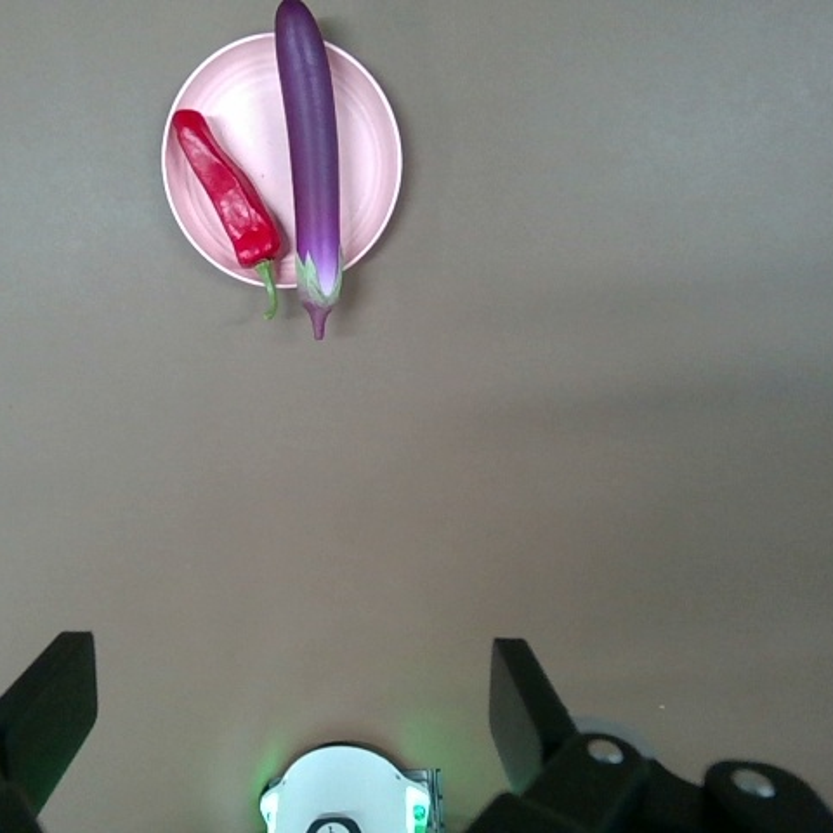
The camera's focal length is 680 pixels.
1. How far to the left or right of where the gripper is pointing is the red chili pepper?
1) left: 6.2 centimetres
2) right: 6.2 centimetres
1
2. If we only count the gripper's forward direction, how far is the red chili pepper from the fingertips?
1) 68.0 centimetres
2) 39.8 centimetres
2
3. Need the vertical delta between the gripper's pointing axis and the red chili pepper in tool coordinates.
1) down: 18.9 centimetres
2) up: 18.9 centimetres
2
